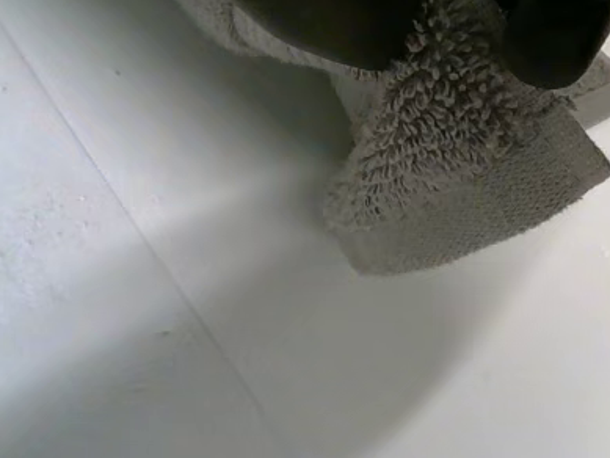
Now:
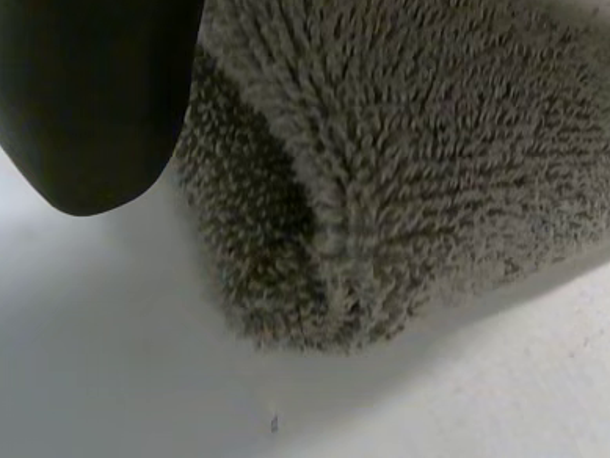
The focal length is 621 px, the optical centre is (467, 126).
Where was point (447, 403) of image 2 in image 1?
out of view
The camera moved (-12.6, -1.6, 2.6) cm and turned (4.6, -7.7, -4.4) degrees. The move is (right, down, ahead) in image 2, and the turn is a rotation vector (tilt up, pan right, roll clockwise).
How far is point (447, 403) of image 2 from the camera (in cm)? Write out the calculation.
Match in image 1: out of view, so can't triangulate
Depth ≈ 12.0 cm
